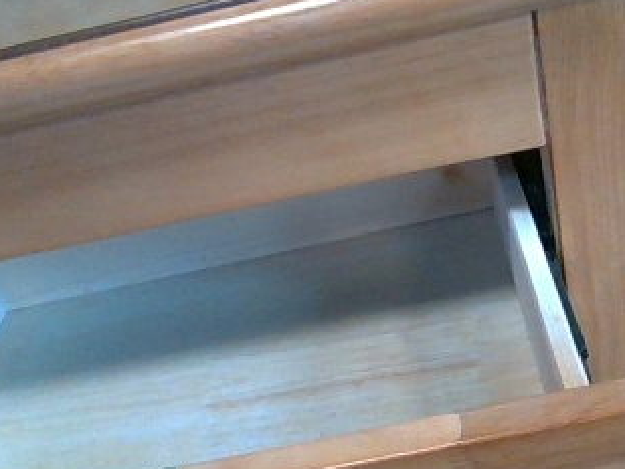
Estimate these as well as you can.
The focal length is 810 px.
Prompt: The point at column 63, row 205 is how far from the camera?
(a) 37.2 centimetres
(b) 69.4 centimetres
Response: (a)

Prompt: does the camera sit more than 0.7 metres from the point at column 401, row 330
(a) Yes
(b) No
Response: (b)

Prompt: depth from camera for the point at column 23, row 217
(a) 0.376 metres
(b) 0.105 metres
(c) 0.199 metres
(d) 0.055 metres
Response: (a)

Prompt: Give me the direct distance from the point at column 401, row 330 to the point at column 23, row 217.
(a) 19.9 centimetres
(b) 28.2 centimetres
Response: (a)

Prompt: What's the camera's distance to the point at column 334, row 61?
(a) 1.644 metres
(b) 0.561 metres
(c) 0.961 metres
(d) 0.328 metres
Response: (d)

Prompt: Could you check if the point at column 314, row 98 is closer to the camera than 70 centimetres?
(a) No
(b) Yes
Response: (b)

